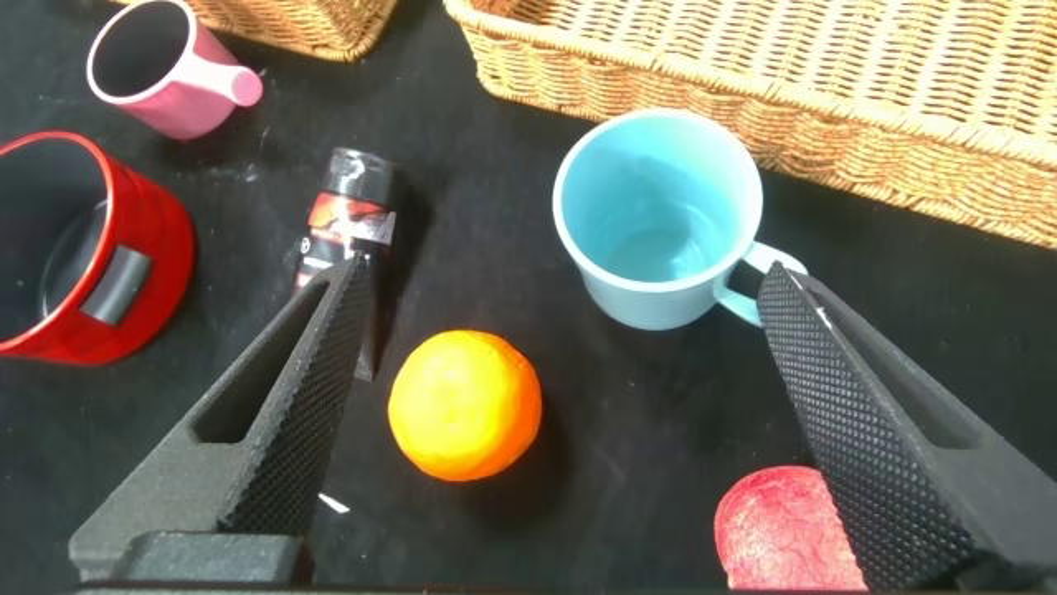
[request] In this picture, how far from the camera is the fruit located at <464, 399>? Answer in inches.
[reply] It's about 9.2in away.
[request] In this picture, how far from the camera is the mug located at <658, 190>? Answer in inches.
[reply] It's about 10.6in away.
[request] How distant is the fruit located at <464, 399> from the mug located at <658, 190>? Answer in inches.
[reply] ~5.5in
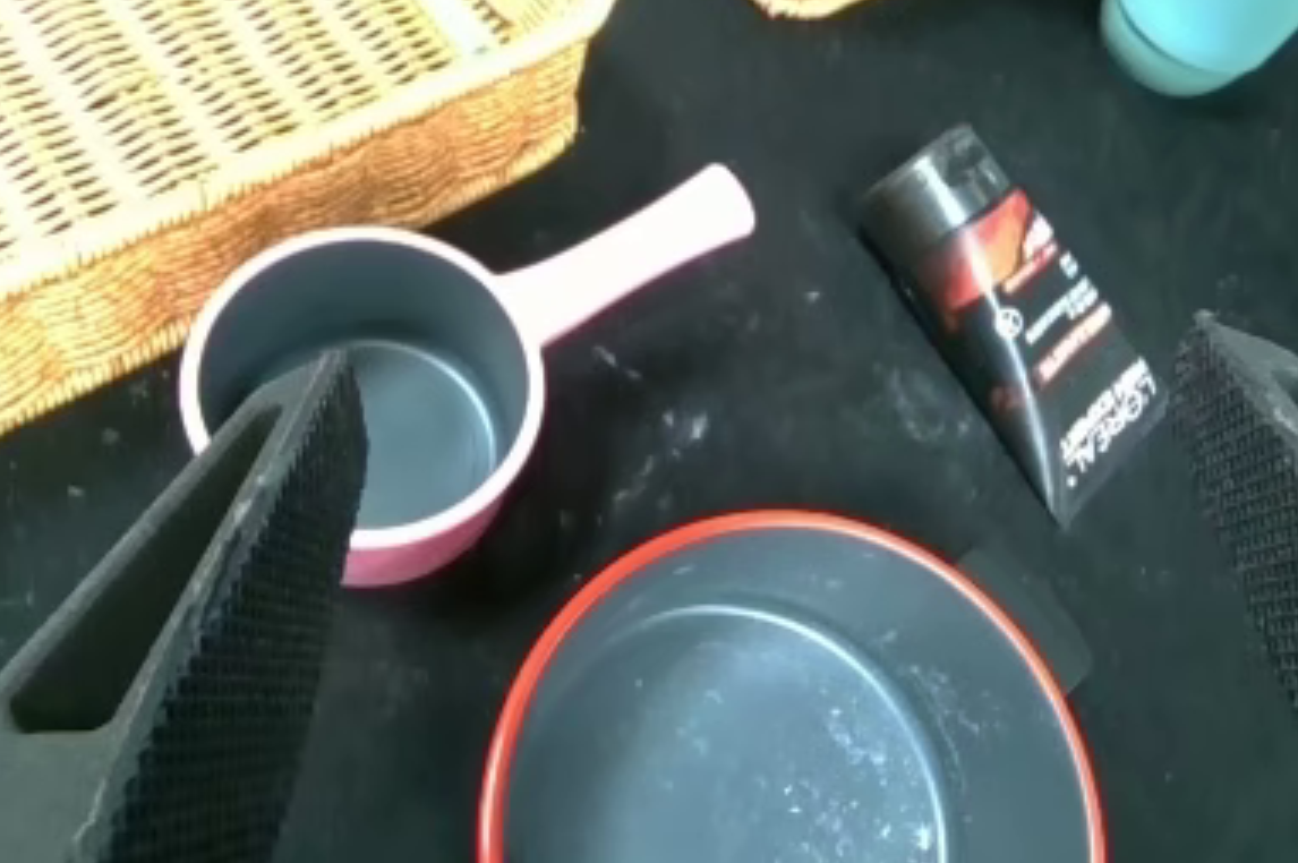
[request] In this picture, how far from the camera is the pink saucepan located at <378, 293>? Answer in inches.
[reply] It's about 12.2in away.
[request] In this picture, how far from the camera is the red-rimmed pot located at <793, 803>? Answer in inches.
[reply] It's about 12.2in away.
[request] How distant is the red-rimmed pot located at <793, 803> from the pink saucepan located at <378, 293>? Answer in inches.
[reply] ~7.3in
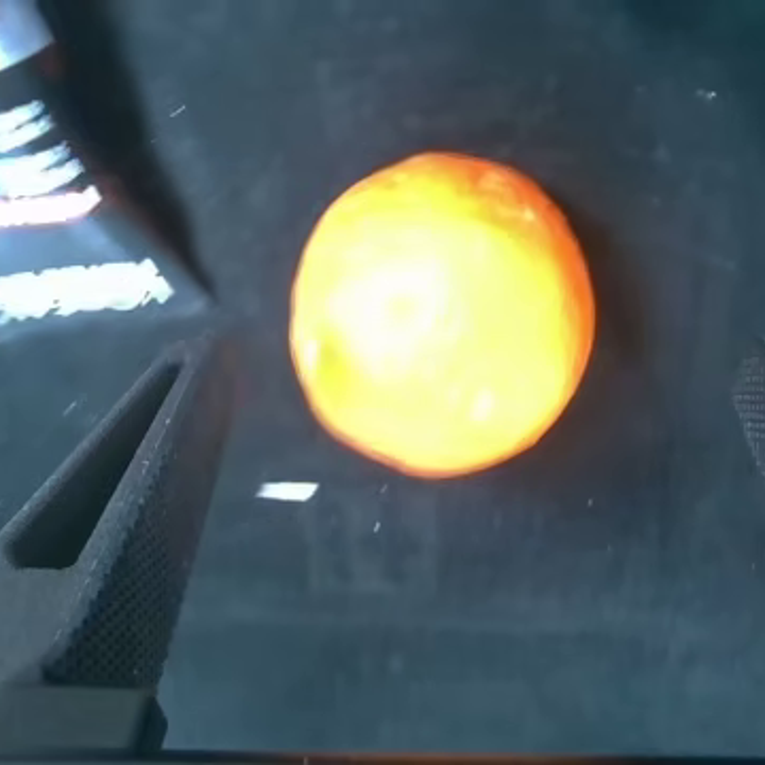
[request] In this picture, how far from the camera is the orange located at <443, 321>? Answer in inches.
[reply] It's about 5.4in away.
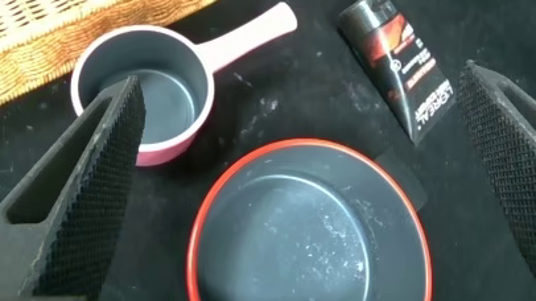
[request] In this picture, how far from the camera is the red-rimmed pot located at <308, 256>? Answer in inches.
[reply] It's about 12.1in away.
